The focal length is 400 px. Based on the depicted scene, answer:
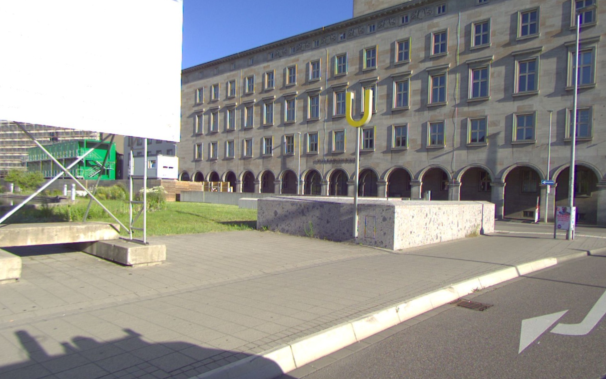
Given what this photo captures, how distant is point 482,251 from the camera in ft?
35.9

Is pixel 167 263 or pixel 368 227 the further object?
pixel 368 227

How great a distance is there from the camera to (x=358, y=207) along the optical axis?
12.0m

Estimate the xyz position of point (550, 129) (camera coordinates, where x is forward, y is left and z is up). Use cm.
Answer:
(3379, -1947, 452)

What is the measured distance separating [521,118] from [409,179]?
37.5 ft

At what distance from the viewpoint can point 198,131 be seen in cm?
6034

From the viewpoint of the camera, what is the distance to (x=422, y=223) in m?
12.8

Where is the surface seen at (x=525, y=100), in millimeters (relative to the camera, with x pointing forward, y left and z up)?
(34846, -18146, 6986)

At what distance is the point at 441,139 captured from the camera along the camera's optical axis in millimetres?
44611

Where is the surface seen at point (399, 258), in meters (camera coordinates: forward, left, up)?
(9.33, -2.18, -1.52)

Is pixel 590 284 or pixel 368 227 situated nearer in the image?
pixel 590 284

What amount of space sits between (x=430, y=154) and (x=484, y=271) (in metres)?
34.2

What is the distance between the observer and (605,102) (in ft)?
104

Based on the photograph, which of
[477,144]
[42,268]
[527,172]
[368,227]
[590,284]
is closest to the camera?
[42,268]

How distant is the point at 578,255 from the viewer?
39.9 feet

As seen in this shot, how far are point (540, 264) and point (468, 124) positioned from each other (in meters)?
30.0

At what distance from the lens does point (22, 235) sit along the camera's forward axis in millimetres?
6442

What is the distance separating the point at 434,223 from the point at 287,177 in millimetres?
41640

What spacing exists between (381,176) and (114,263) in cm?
3719

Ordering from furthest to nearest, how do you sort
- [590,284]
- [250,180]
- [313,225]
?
1. [250,180]
2. [313,225]
3. [590,284]

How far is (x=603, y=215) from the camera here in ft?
104

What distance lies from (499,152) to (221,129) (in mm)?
35994

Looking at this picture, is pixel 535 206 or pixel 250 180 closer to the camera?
pixel 535 206
